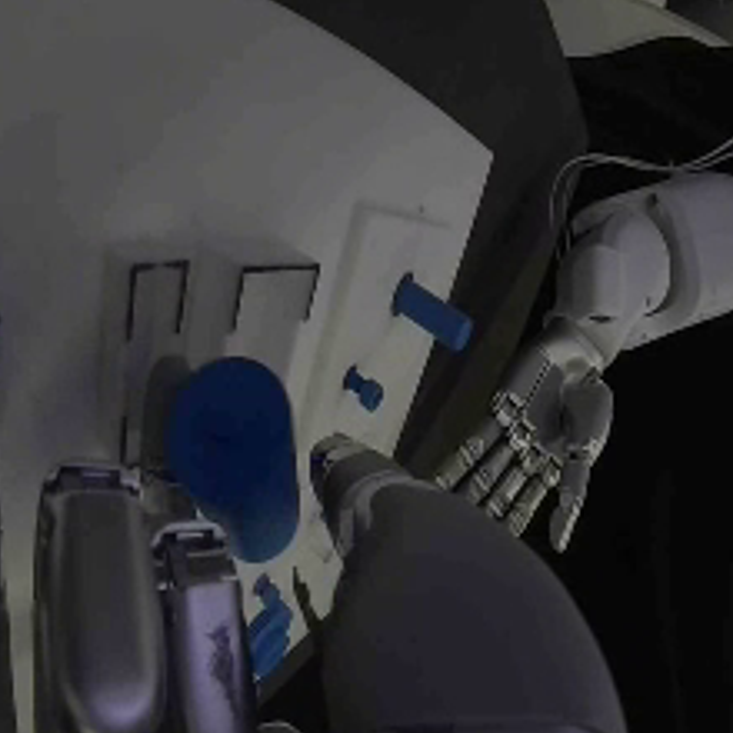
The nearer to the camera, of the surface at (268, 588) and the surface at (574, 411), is the surface at (268, 588).
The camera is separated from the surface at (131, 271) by eleven centimetres.
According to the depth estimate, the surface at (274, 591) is twenty-seven centimetres from the camera.
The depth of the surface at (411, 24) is nineteen centimetres.
